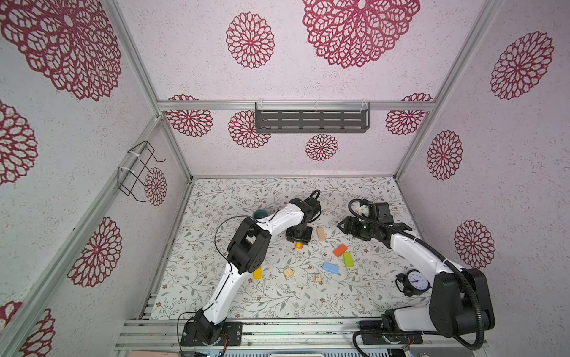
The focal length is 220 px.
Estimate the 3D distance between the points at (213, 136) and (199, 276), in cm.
64.5
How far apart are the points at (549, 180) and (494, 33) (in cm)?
50.3
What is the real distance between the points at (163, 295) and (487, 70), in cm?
139.4
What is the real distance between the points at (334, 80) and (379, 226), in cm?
60.4
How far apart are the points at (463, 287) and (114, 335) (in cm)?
102.1
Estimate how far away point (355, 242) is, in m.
0.98
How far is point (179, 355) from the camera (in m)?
0.70
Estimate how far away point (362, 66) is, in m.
0.85
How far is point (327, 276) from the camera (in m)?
0.89
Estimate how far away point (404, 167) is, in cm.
120.8
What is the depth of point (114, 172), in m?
0.73
